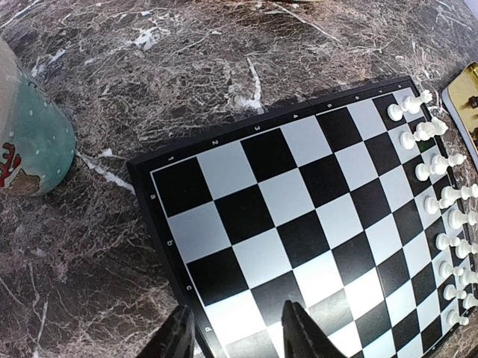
> Determine whether the gripper is lined up with the board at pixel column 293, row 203 to a tolerance of 2 cm. Write 1 for yes and 0 for no.
0
> Going 2.6 cm along the direction the fingers point: short of the green mug still? Write 1 for yes and 0 for no.
1
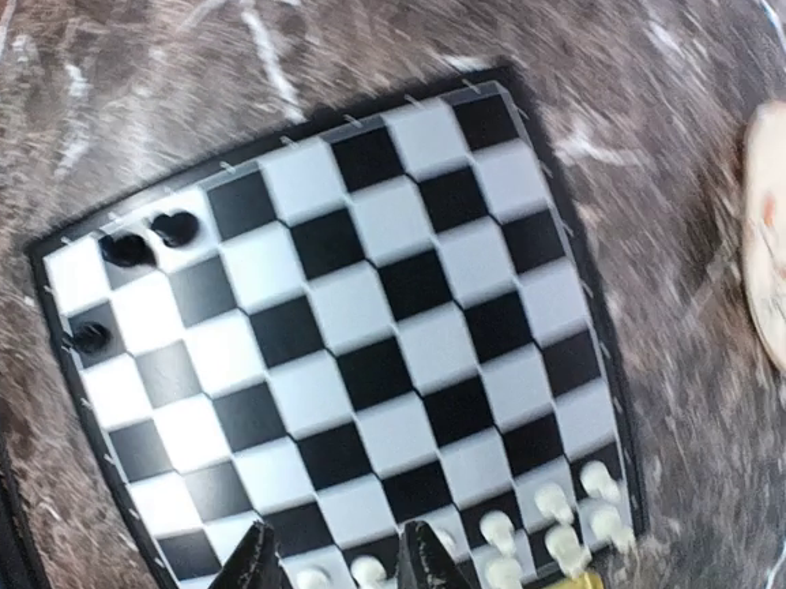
> Going 30 cm along the direction the fingers point: short of the black pawn at pixel column 176, row 229 still? Write 1 for yes and 0 for no.
0
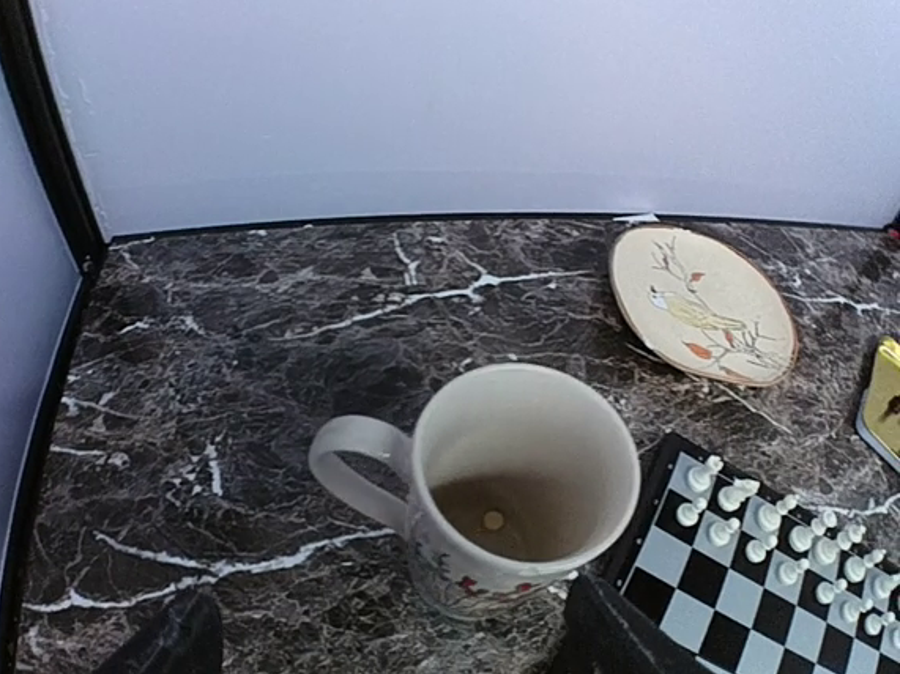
> Going 20 cm along the direction the fingers point: short of the board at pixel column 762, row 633 still? Write 1 for yes and 0 for no.
0
